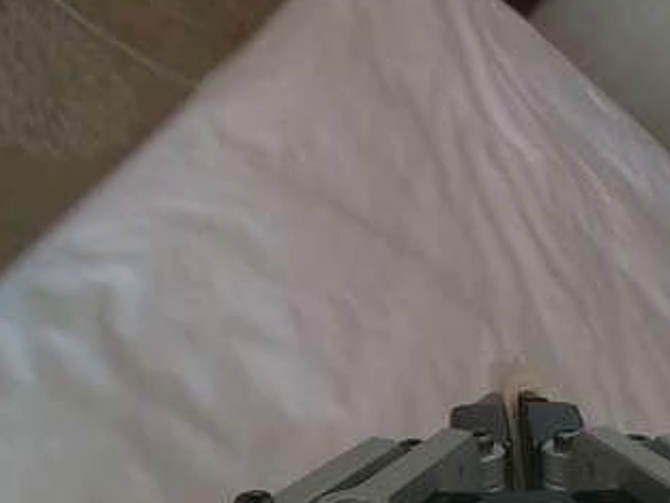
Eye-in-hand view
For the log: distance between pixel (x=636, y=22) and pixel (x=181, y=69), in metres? 2.17
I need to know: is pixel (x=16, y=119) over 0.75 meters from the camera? Yes.
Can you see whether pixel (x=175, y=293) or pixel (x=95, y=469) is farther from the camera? pixel (x=175, y=293)
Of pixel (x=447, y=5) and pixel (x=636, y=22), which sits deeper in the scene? pixel (x=636, y=22)
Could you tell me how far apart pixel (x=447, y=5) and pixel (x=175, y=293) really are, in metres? 0.87
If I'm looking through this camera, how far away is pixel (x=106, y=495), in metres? 0.46
